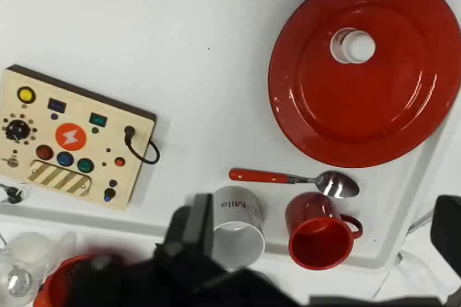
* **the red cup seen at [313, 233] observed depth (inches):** 25
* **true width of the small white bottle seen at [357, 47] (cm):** 4
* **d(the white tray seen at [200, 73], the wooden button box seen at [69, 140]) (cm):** 20
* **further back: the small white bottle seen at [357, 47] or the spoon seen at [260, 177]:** spoon
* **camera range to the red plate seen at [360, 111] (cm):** 57
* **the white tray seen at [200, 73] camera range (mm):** 538
